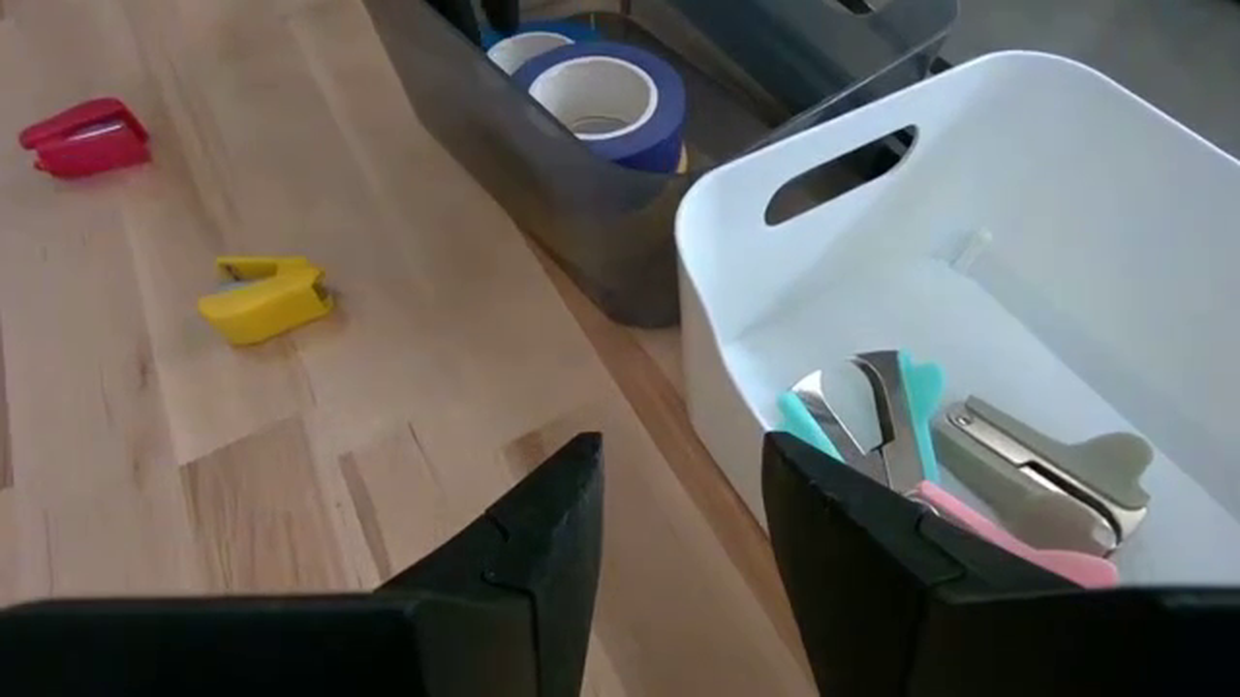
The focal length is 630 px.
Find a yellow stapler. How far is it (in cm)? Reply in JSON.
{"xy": [274, 297], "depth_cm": 21.1}
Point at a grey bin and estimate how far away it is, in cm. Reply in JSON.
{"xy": [785, 60], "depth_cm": 27.9}
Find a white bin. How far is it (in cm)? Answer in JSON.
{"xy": [1027, 260], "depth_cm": 21.4}
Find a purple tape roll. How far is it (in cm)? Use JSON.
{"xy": [609, 88], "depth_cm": 22.8}
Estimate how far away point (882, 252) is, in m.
0.229
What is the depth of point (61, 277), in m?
0.234
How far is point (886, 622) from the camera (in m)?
0.065
